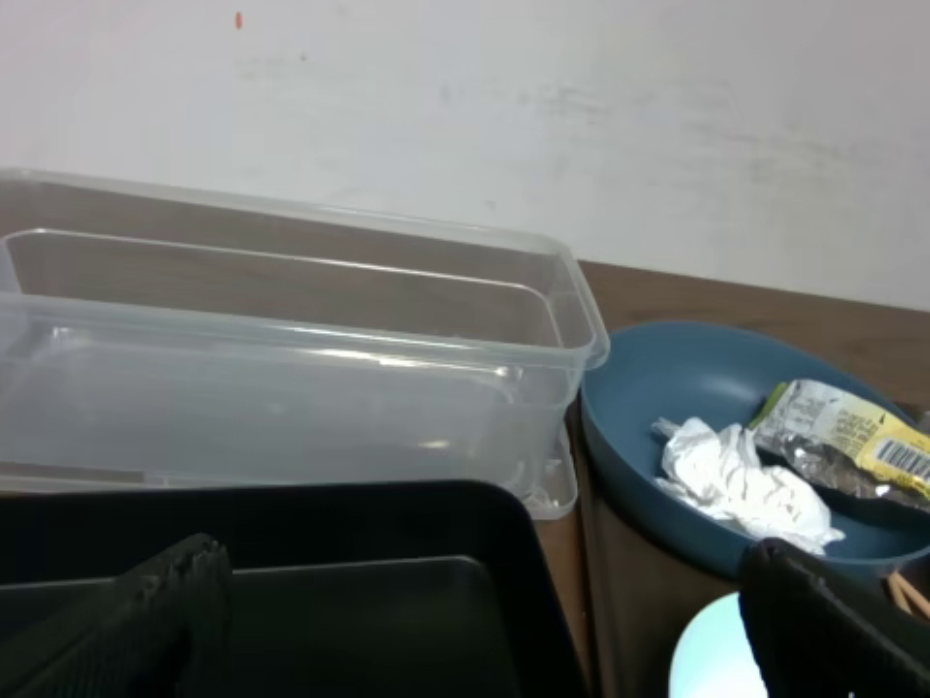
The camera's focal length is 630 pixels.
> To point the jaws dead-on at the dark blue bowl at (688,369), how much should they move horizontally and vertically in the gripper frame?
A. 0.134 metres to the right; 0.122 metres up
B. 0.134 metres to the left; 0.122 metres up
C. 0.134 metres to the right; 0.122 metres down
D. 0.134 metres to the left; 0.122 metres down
C
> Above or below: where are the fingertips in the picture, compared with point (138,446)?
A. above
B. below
B
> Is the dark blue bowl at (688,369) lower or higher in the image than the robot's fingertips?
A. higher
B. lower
A
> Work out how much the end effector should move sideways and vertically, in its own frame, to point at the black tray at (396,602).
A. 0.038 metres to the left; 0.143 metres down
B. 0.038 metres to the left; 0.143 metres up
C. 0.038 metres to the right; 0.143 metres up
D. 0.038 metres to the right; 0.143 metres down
A
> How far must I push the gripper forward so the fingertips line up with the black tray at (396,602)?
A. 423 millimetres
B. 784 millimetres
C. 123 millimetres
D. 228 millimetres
C
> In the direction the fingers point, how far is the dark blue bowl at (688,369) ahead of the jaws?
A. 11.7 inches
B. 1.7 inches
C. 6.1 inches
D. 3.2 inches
A
